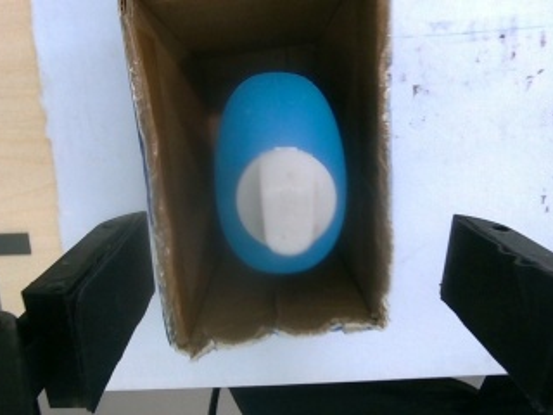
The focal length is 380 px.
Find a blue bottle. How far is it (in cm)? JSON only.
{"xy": [279, 173], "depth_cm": 11.8}
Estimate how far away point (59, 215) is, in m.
0.338
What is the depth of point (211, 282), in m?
0.228
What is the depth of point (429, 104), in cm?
30.1
